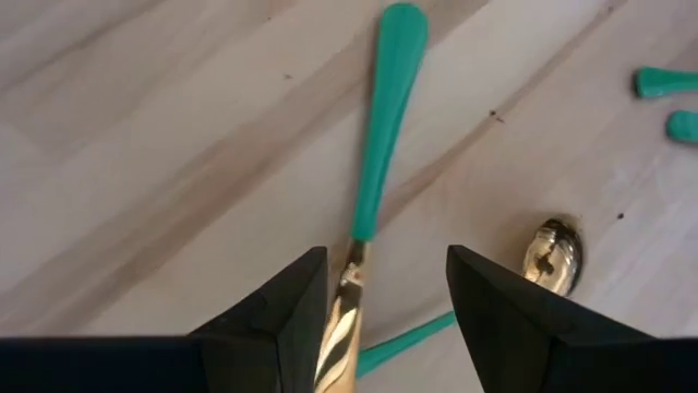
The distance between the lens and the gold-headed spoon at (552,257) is 17.3 centimetres.
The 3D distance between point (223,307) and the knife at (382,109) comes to 9.9 centimetres.
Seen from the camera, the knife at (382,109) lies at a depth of 14.3 centimetres.
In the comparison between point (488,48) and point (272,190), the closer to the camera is point (272,190).
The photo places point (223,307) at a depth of 13.2 centimetres.
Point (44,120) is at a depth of 11.1 centimetres.
